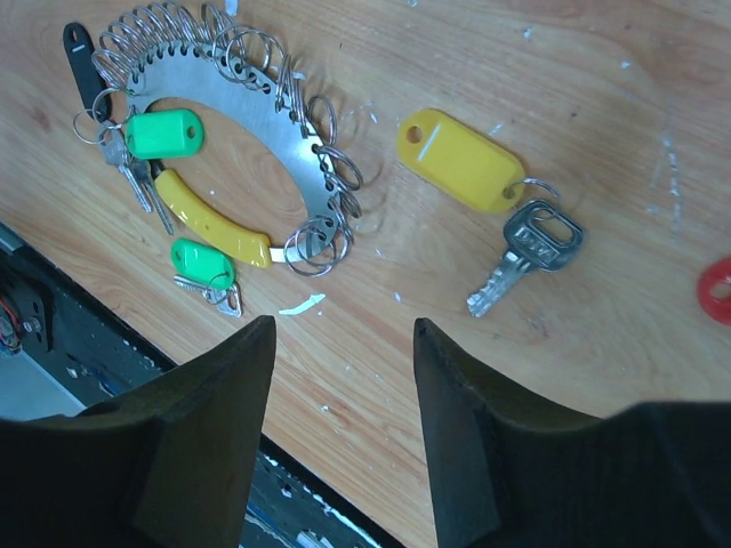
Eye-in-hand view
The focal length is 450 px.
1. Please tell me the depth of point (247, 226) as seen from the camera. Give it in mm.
Roughly 222 mm
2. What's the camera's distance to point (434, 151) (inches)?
Roughly 6.2 in
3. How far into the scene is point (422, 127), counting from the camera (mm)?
Roughly 157 mm
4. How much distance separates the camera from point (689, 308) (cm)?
Roughly 14.1 cm
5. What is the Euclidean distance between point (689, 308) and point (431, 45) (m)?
Roughly 0.120 m
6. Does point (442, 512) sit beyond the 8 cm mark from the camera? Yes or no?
Yes
